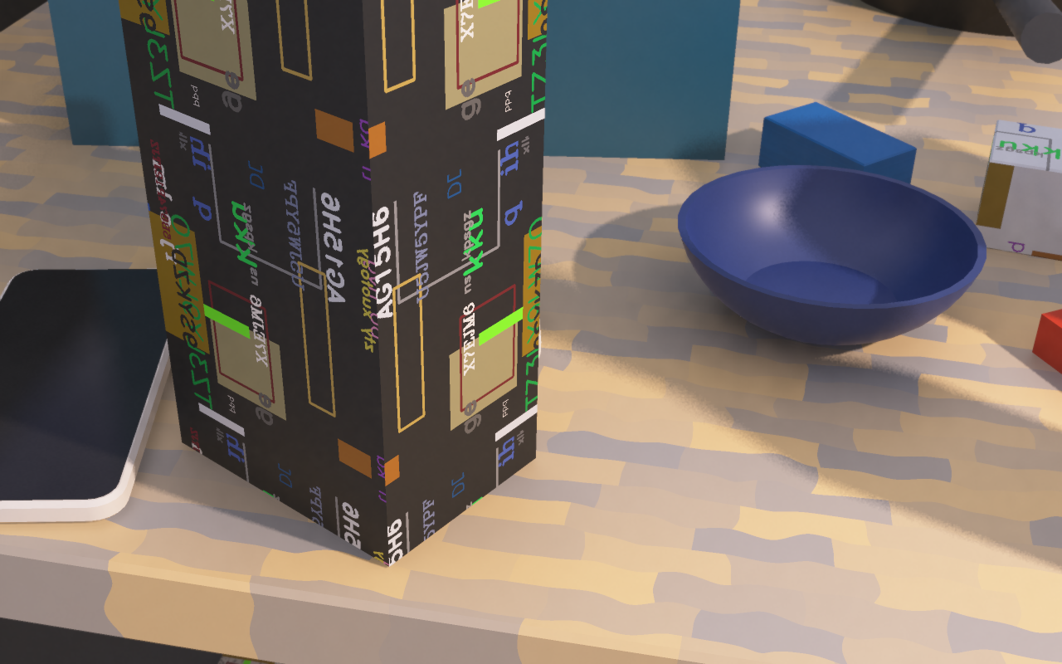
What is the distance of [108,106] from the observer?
0.63 meters

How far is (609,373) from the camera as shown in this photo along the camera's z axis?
19.12 inches

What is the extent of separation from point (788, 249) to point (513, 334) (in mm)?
183

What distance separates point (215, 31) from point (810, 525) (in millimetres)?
222

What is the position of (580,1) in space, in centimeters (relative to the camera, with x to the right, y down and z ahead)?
(2.1, -14.3, 59.8)

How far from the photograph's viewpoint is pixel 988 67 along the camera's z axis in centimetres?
74.2

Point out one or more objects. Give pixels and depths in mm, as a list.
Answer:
- phone (77, 390): 457 mm
- block (832, 143): 595 mm

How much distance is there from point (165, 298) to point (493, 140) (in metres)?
0.12

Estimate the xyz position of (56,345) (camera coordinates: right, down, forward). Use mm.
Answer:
(-164, 5, 479)

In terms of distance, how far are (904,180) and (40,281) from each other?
35.7cm

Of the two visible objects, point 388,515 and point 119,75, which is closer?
point 388,515

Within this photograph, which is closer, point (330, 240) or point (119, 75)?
point (330, 240)

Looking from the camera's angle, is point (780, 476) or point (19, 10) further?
point (19, 10)

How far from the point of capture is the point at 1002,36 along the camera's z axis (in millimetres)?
783

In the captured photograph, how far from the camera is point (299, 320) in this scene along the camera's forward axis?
376mm

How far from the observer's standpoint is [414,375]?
0.38 meters

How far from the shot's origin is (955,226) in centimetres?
52.1

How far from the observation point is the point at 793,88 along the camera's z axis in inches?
28.04
